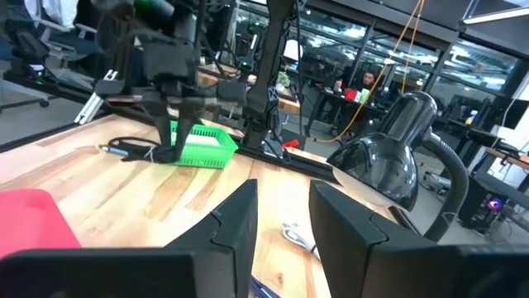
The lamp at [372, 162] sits twenty-eight centimetres from the gripper's fingertips.
